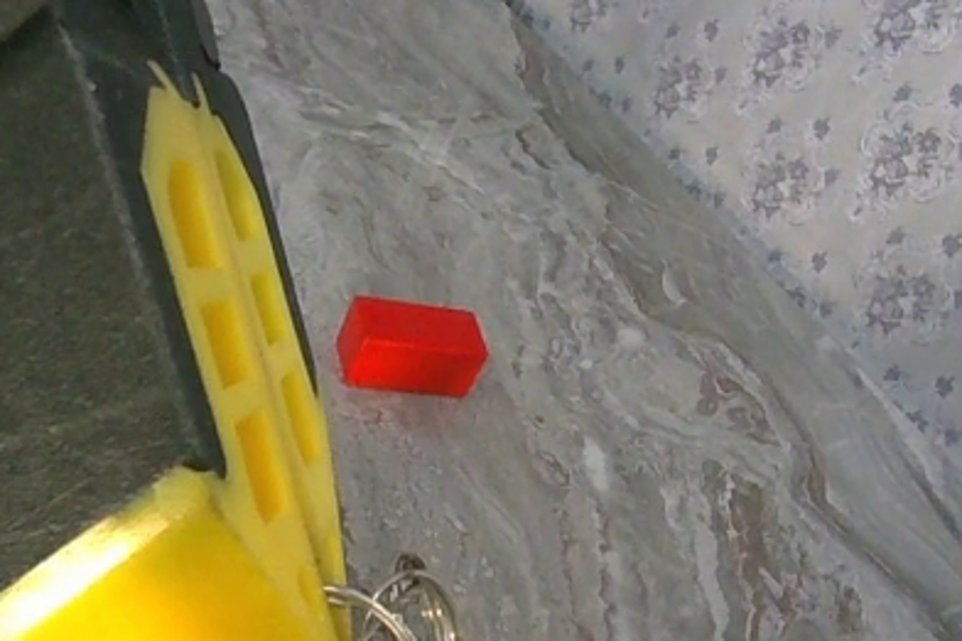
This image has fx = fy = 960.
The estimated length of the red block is 2.5in.
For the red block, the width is 1.5in.
